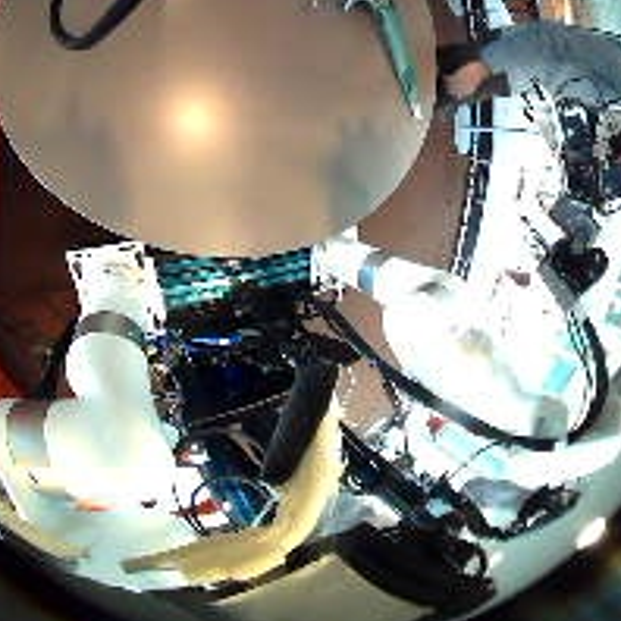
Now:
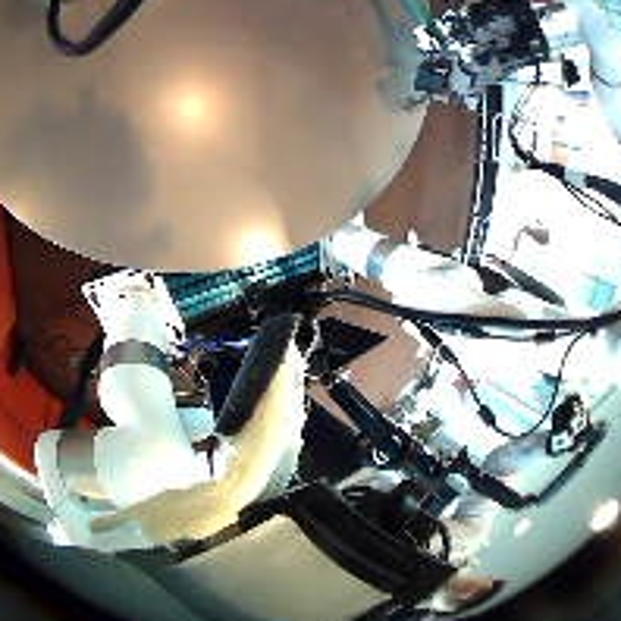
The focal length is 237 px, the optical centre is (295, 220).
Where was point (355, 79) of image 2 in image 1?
[364, 99]
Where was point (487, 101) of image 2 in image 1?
[478, 147]
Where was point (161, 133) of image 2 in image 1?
[185, 110]
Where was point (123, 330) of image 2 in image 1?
[103, 304]
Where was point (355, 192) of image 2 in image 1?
[353, 203]
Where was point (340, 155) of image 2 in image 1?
[343, 164]
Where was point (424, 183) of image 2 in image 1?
[412, 219]
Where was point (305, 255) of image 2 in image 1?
[297, 261]
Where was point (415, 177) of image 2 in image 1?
[403, 212]
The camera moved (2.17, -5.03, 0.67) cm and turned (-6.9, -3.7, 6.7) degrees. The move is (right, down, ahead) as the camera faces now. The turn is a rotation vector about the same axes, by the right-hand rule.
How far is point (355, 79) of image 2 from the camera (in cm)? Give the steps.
In image 1: (364, 99)
Lens distortion: too large to triangulate
Estimated depth ~ 36.7 cm
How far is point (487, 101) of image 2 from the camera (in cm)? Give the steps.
In image 1: (478, 147)
Lens distortion: too large to triangulate
Estimated depth ~ 209.5 cm
